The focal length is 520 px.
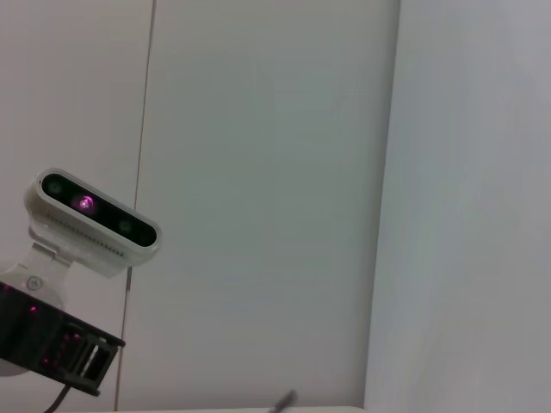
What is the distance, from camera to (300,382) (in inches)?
33.39

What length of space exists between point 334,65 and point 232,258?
1.113 ft

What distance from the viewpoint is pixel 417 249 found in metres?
0.76

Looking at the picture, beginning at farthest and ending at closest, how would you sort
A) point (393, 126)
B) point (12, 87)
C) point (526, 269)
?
1. point (393, 126)
2. point (12, 87)
3. point (526, 269)

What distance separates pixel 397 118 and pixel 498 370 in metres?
0.40

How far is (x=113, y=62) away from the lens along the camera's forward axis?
28.17 inches

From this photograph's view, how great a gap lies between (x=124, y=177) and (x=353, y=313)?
42.6 centimetres

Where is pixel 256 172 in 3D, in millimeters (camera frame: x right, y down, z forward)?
(-37, -55, 797)

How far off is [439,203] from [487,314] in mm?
165

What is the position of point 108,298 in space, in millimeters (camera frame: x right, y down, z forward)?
(-245, 129, 743)

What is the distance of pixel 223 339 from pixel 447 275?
346mm

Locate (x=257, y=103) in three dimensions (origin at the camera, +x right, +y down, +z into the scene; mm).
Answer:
(-35, -158, 787)

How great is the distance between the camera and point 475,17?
0.65m

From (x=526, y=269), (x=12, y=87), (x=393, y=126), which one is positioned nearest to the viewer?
(x=526, y=269)

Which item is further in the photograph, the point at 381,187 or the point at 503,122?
the point at 381,187

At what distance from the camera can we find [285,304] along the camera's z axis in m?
0.83

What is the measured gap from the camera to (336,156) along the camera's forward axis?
2.744ft

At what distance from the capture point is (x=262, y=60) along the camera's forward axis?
781 millimetres

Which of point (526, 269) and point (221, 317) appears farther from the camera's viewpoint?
point (221, 317)

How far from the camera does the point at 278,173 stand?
0.81 m

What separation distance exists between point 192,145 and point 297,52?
0.22 metres

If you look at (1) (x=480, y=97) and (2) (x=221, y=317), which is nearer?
(1) (x=480, y=97)

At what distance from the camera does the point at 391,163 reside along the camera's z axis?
0.83m
